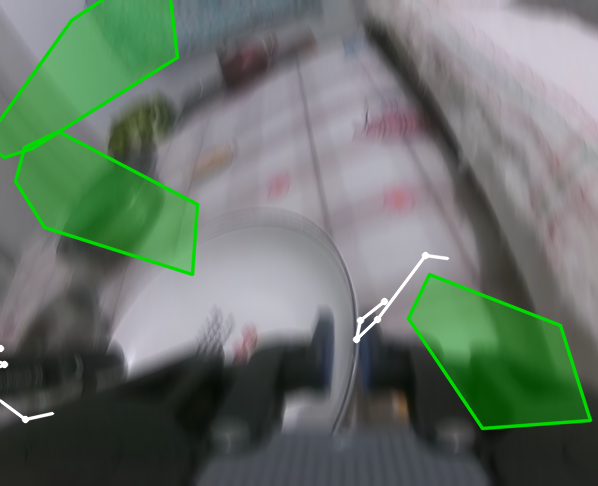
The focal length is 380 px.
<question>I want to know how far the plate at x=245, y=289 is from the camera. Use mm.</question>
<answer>206 millimetres.</answer>
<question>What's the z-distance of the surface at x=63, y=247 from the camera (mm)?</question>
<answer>385 millimetres.</answer>
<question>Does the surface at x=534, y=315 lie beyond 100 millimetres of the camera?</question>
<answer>Yes.</answer>
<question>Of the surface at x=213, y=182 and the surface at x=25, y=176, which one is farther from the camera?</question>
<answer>The surface at x=25, y=176.</answer>
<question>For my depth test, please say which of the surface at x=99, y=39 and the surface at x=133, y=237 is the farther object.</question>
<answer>The surface at x=99, y=39.</answer>
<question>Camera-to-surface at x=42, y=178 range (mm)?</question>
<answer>1583 millimetres.</answer>
